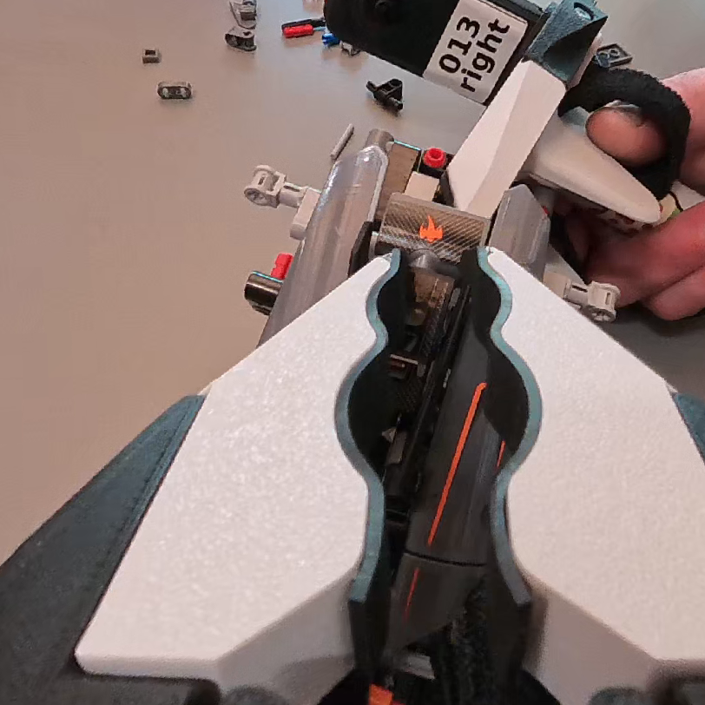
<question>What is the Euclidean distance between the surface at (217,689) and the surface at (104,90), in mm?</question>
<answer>343 millimetres</answer>
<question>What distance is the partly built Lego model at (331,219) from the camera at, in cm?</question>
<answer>15.3 centimetres</answer>
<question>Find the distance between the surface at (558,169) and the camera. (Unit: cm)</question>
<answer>18.4 centimetres</answer>
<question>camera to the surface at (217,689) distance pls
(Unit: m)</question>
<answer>0.065 metres</answer>
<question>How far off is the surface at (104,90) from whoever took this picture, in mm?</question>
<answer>352 millimetres</answer>
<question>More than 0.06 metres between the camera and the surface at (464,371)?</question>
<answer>Yes</answer>
